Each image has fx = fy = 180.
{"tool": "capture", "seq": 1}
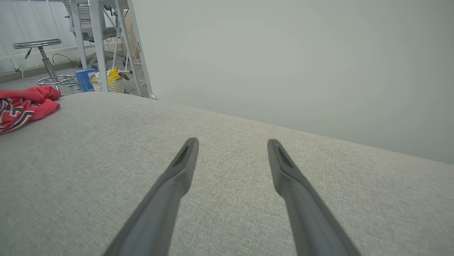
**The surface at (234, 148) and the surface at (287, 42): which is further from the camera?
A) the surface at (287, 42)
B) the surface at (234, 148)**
A)

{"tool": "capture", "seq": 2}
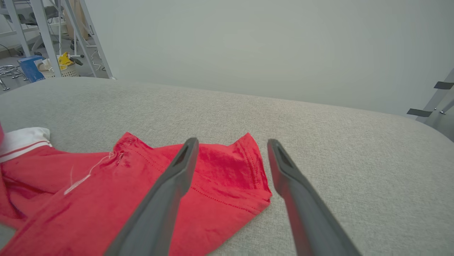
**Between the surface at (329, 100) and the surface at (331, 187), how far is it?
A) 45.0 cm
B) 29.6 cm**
A)

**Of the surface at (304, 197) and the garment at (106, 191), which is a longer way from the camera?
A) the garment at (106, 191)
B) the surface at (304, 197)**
A)

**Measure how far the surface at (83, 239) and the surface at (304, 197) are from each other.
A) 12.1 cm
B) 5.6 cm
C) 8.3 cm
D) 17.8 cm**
D)

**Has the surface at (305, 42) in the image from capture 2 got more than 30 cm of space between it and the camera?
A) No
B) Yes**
B)

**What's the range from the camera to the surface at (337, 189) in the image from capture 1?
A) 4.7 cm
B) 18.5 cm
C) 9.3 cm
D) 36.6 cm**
B)

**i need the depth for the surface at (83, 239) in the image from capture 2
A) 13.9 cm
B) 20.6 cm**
A)

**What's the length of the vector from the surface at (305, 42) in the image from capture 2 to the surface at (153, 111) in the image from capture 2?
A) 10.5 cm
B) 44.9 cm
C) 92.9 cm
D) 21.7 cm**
B)

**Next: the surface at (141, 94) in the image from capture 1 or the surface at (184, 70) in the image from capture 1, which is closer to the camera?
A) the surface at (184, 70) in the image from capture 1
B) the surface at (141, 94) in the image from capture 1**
A)

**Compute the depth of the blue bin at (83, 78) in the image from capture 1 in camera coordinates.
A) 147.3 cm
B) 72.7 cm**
A)

